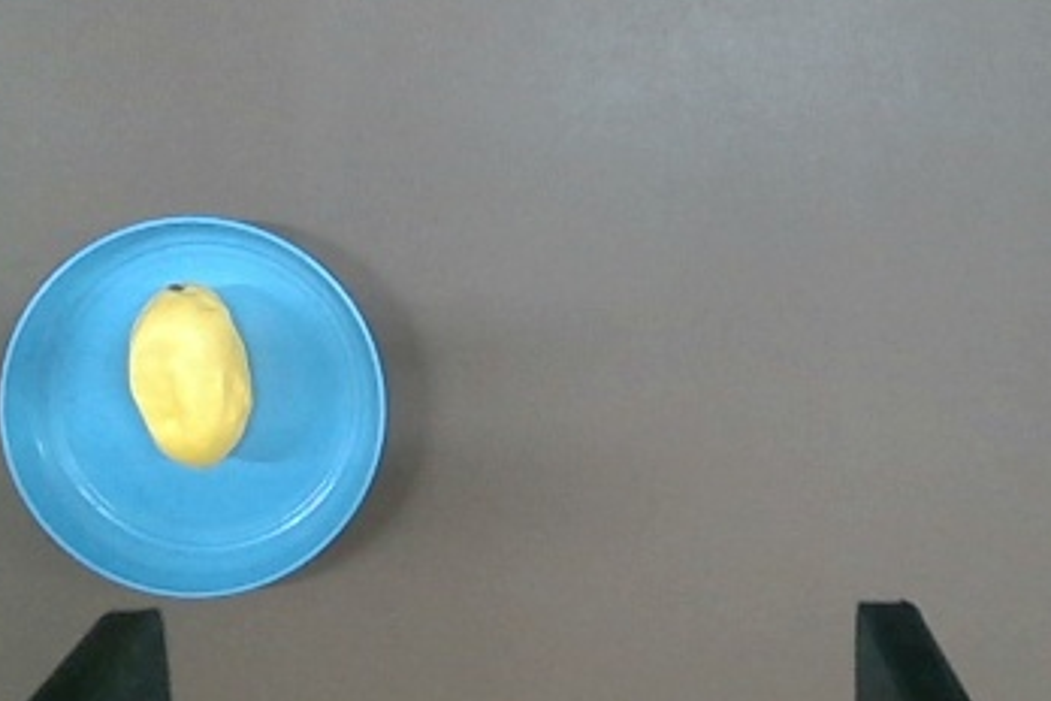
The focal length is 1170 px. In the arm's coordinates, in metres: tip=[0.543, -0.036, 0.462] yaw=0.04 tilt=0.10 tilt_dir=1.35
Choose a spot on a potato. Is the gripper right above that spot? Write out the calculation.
Potato: pixel (191, 373)
Where the gripper would land: (541, 294)
Error right in the image ~ -0.167 m
Error up in the image ~ -0.027 m
Image right, in the arm's axes = (cos(yaw), sin(yaw)) = (cos(0.04), sin(0.04)) = (0.999, 0.040)
Image up, in the arm's axes = (-sin(yaw), cos(yaw)) = (-0.040, 0.999)
Move = error right * image right + error up * image up = -0.167 * (0.999, 0.040) + (-0.027) * (-0.040, 0.999) = (-0.166, -0.034) m
Goal = tip + move = (0.543, -0.036) + (-0.166, -0.034) = (0.377, -0.070) m
Distance to move = sqrt((-0.166)**2 + (-0.034)**2) = 0.169 m
Lined up (within 0.02 m)? 0.169 >= 0.02, so no
